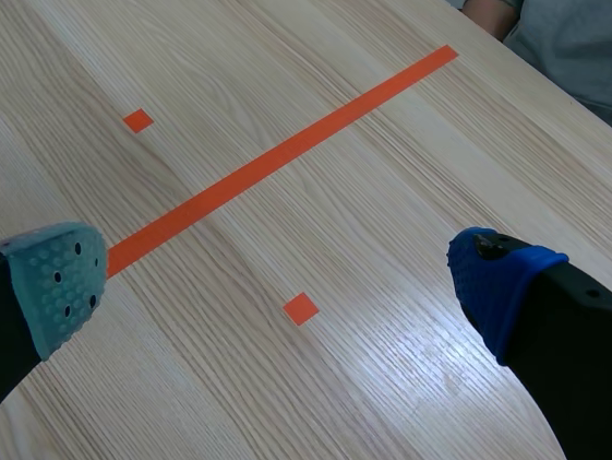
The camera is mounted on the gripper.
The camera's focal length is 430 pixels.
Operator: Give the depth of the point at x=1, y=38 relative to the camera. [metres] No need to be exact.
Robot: Around 0.40 metres.
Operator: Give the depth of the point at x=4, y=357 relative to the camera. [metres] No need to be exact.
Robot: Around 0.08 metres.
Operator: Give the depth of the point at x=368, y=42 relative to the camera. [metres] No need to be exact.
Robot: Around 0.46 metres.
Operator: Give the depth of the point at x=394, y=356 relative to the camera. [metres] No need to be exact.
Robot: Around 0.31 metres.
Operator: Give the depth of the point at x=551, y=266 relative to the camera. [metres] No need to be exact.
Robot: Around 0.08 metres.
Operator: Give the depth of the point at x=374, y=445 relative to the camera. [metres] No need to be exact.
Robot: Around 0.28 metres.
